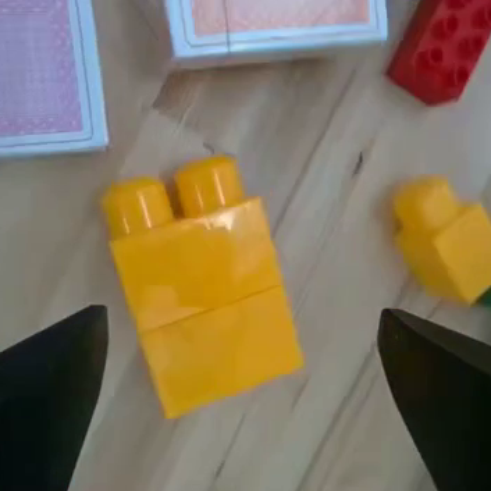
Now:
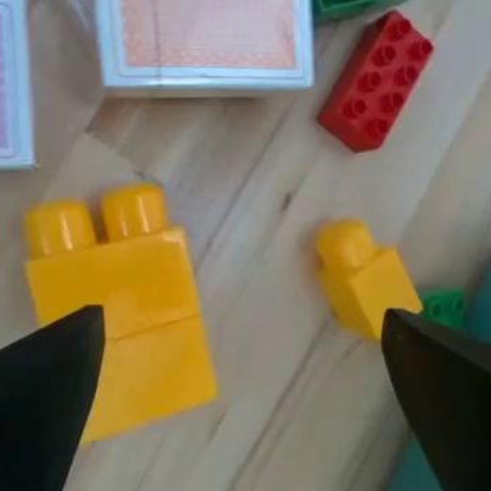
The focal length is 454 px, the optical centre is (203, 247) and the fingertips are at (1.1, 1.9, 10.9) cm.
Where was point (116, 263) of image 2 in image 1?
[195, 238]
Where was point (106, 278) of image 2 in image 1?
[186, 254]
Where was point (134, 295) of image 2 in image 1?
[214, 269]
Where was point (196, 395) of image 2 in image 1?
[279, 366]
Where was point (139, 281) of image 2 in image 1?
[219, 255]
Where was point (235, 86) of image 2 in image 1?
[307, 46]
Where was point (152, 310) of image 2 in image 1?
[233, 283]
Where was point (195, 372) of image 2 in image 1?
[279, 342]
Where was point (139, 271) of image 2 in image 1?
[219, 245]
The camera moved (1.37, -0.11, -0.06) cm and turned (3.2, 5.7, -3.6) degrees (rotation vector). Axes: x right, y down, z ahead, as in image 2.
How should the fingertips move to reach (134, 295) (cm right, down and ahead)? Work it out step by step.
Same point in image 1: (214, 269)
Lens distortion: small
Corrected for the turn = (214, 269) rotated by (-3.2, -5.7, 3.6) degrees = (167, 294)
Parallax in x = 167 − 134 = 33 px
Pixels from centre = 167 − 203 = -36 px
Depth = (focal length × move right − pixels from centre × move ahead) ÷ parallax = (454 × 1.37 − (-36) × (-0.06)) ÷ 33 = (621.98 − 2.16) ÷ 33 = 619.82 ÷ 33 = 18.8 cm
Right of the camera = (x − centre x) × depth ÷ focal length = (134 − 203) × 18.8 ÷ 454 = -2.9 cm
Down from the camera = (y − centre y) × depth ÷ focal length = (295 − 247) × 18.8 ÷ 454 = 2.0 cm
From the fingertips = (right, down, depth) − fingertips = (-2.9, 2.0, 18.8) − (1.1, 1.9, 10.9) = (-4.0, 0.1, 7.9) cm
If I closed now, would that point be between the fingertips? no
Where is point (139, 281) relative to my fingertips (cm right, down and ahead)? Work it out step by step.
Same point in image 1: (219, 255)
Lens distortion: small
Corrected for the turn = (219, 255) rotated by (-3.2, -5.7, 3.6) degrees = (172, 280)
Parallax in x = 172 − 139 = 33 px
Pixels from centre = 172 − 203 = -31 px
Depth = (focal length × move right − pixels from centre × move ahead) ÷ parallax = (454 × 1.37 − (-31) × (-0.06)) ÷ 33 = (621.98 − 1.86) ÷ 33 = 620.12 ÷ 33 = 18.8 cm
Right of the camera = (x − centre x) × depth ÷ focal length = (139 − 203) × 18.8 ÷ 454 = -2.7 cm
Down from the camera = (y − centre y) × depth ÷ focal length = (281 − 247) × 18.8 ÷ 454 = 1.4 cm
From the fingertips = (right, down, depth) − fingertips = (-2.7, 1.4, 18.8) − (1.1, 1.9, 10.9) = (-3.8, -0.5, 7.9) cm
If I closed now, would that point be between the fingertips? no
